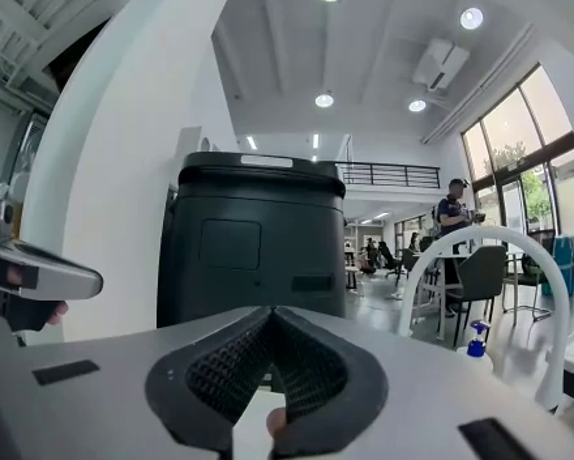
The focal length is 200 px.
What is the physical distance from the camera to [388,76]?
4.017 meters

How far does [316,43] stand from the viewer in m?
3.476

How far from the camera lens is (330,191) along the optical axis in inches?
22.34

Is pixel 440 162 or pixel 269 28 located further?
pixel 440 162

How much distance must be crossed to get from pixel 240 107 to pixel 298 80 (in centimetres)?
205.5

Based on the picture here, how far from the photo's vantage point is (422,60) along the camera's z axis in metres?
3.175

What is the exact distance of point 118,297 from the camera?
0.296 m

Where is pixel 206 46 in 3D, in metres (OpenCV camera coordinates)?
(-0.274, -0.639, 0.487)

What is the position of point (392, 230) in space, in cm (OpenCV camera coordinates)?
(342.1, 6.1, 606.9)

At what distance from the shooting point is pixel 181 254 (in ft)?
1.596

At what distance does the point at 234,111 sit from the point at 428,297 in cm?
688.2

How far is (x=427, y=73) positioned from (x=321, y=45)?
274.5cm

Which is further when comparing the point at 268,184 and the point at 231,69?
the point at 231,69

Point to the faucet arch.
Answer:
(485,234)

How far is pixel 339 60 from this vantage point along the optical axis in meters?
3.849

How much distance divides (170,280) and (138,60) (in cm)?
54.5

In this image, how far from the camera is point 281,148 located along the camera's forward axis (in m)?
6.137

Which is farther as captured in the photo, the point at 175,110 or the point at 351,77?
the point at 351,77

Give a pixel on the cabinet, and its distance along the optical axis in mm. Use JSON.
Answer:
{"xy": [252, 234], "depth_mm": 497}
